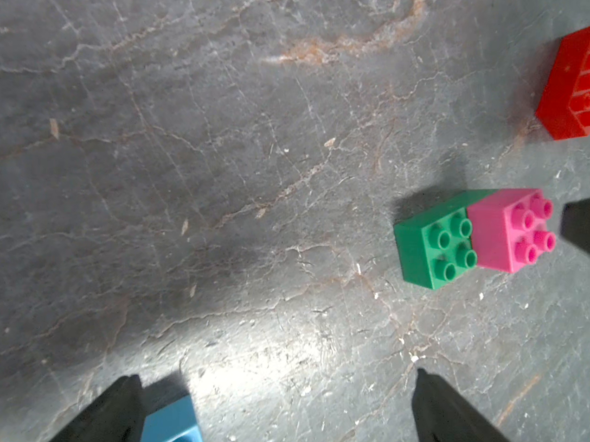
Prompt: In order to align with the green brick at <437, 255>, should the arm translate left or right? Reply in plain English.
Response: Easy: right.

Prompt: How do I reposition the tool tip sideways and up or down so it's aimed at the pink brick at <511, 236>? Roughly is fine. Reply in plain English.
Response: Slide 11 cm right and 2 cm up.

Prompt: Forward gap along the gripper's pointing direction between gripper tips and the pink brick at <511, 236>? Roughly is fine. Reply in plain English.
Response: It's 7 cm.

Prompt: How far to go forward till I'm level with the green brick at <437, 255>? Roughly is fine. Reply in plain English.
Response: Around 7 cm forward.

